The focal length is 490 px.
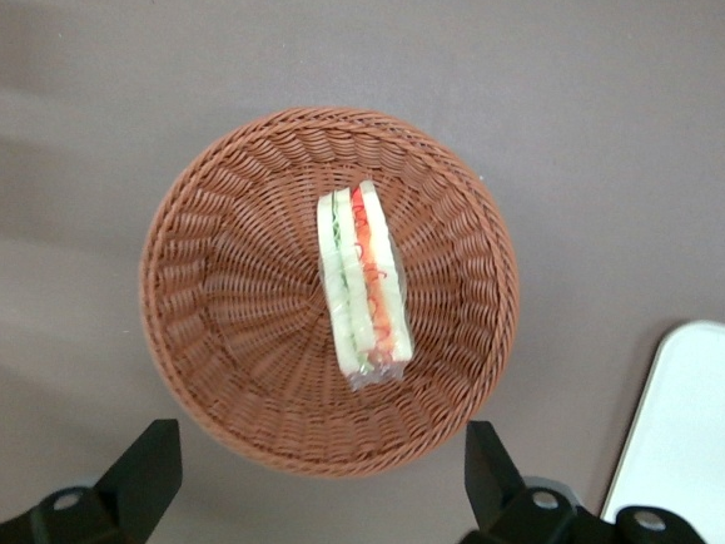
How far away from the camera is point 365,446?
0.41 meters

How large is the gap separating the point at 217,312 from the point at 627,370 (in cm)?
36.8

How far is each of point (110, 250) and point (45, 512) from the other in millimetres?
368

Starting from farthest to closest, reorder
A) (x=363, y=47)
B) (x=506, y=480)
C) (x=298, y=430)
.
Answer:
(x=298, y=430), (x=363, y=47), (x=506, y=480)

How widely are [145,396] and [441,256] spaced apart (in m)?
0.30

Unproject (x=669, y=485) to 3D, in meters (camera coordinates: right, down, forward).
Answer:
(0.286, 0.199, 0.450)

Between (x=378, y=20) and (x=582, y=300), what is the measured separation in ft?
0.95

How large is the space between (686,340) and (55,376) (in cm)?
57.2

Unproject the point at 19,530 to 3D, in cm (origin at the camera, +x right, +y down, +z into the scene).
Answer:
(-7.2, 5.4, 10.1)

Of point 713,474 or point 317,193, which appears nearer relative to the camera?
point 317,193

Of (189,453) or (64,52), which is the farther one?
(189,453)

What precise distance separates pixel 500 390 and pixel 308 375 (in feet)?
0.57

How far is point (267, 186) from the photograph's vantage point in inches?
15.81

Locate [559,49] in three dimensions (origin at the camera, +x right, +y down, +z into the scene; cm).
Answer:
(15.8, -17.9, 38.8)

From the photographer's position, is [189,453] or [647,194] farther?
[189,453]

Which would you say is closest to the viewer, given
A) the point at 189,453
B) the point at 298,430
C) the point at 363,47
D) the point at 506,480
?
the point at 506,480

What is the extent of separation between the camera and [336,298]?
0.32 metres

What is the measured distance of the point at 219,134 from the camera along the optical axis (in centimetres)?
40.6

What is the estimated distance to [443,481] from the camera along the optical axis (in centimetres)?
45.7

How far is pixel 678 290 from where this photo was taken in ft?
1.38

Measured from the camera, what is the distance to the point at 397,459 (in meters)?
0.40

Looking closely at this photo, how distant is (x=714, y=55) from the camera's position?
0.39 m

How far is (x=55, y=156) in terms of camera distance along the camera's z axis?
41.3 centimetres
